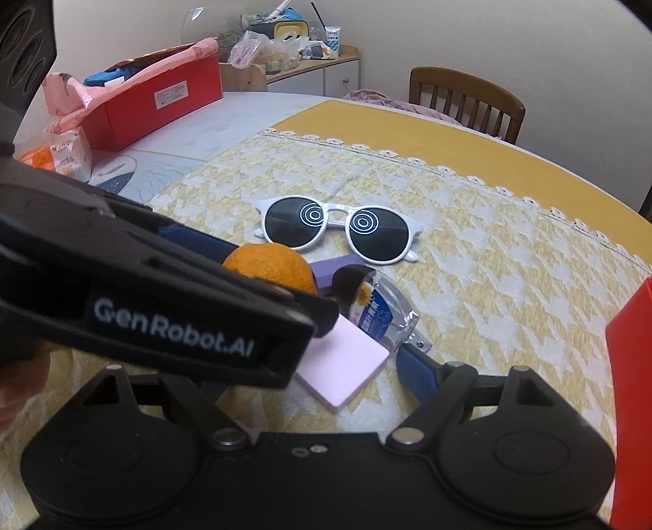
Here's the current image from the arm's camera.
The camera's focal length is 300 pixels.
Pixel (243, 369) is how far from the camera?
Close to 62 mm.
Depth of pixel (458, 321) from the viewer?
It's 177 mm away.
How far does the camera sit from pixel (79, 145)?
It's 319 mm away.
